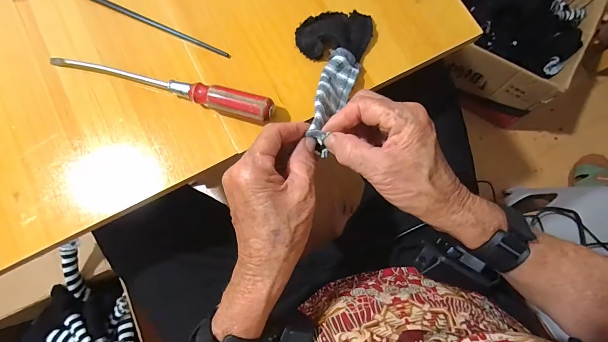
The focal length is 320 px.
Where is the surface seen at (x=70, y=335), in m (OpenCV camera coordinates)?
(-0.367, 0.260, 0.513)

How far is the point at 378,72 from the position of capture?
0.344 meters

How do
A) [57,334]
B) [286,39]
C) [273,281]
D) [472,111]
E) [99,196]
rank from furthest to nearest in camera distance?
[472,111] → [57,334] → [286,39] → [99,196] → [273,281]

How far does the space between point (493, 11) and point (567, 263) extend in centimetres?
64.8

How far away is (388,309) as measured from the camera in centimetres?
28.2

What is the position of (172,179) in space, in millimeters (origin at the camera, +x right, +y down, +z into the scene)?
(-133, 9, 329)

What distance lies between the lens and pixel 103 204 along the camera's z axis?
31.9 centimetres

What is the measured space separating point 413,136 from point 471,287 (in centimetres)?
16.7

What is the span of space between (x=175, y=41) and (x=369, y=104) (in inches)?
9.33

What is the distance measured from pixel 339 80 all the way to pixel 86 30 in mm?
286

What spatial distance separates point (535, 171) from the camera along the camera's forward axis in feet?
2.740

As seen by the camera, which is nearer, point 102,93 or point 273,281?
point 273,281

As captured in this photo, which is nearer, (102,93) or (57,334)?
(102,93)

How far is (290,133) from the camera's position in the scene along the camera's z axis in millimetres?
263

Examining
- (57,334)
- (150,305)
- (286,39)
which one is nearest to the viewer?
(286,39)

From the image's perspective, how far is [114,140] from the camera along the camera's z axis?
0.337m

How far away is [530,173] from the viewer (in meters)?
0.822

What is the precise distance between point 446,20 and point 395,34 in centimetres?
5.9

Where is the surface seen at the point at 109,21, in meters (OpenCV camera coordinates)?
(-0.214, -0.165, 0.364)

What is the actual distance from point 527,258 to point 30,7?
0.565 m

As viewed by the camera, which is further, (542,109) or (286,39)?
(542,109)

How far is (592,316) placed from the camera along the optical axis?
0.816ft

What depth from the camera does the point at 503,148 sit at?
825 millimetres
